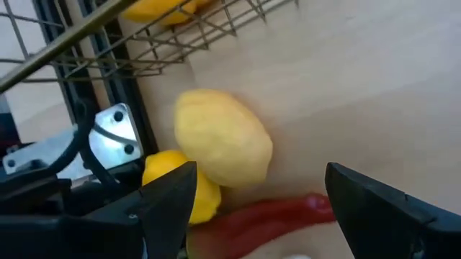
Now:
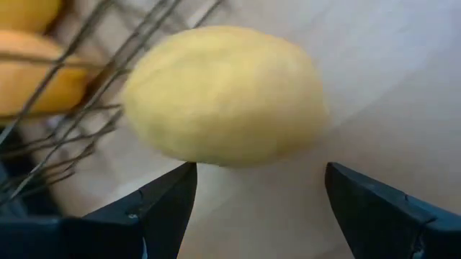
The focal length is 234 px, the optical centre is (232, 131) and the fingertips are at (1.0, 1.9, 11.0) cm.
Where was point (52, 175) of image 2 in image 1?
[144, 70]
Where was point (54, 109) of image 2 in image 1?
[169, 22]
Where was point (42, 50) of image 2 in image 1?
out of view
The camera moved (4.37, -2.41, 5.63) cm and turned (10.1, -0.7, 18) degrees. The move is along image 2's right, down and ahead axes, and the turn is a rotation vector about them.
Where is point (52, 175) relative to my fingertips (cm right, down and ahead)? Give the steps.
Match in image 1: (144, 70)
Lens distortion: small
Corrected for the turn = (144, 70) rotated by (-10.1, 0.7, -18) degrees = (141, 141)
Parallax in x = 141 - 52 = 89 px
Pixels from centre = 141 - 232 = -91 px
Depth = (focal length * move right - pixels from centre * move ahead) / parallax = (234 * 4.37 - (-91) * 5.63) / 89 = (1022.58 - (-512.33)) / 89 = 1534.91 / 89 = 17.2 cm
Right of the camera ~ -13.4 cm
Down from the camera ~ 3.3 cm
From the fingertips = (right, down, depth) - fingertips = (-13.4, 3.3, 17.2) - (1.0, 1.9, 11.0) = (-14.4, 1.4, 6.2) cm
Between the fingers? no
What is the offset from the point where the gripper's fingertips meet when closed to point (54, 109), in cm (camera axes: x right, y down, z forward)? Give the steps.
Match in image 1: (169, 22)
Lens distortion: small
Corrected for the turn = (169, 22) rotated by (-10.1, 0.7, -18) degrees = (153, 91)
Parallax in x = 153 - 54 = 99 px
Pixels from centre = 153 - 232 = -79 px
Depth = (focal length * move right - pixels from centre * move ahead) / parallax = (234 * 4.37 - (-79) * 5.63) / 99 = (1022.58 - (-444.77)) / 99 = 1467.35 / 99 = 14.8 cm
Right of the camera ~ -11.5 cm
Down from the camera ~ -1.4 cm
From the fingertips = (right, down, depth) - fingertips = (-11.5, -1.4, 14.8) - (1.0, 1.9, 11.0) = (-12.5, -3.3, 3.8) cm
Between the fingers? no
